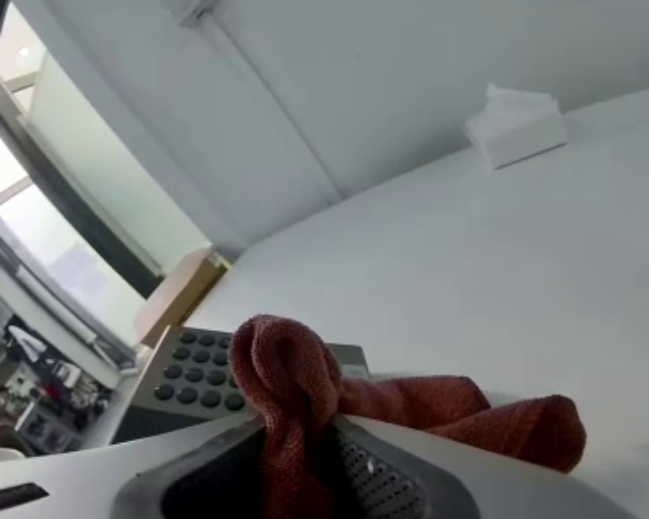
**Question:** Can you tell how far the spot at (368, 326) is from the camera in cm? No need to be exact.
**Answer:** That's 23 centimeters.

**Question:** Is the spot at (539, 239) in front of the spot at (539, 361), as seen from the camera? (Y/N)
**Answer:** N

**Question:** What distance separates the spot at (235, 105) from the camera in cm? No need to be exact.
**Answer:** Its depth is about 48 centimeters.

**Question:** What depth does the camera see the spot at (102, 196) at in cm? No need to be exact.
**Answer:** 115 centimeters from the camera.

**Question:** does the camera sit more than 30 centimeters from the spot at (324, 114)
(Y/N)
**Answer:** Y

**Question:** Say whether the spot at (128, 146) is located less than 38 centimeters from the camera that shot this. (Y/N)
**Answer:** N

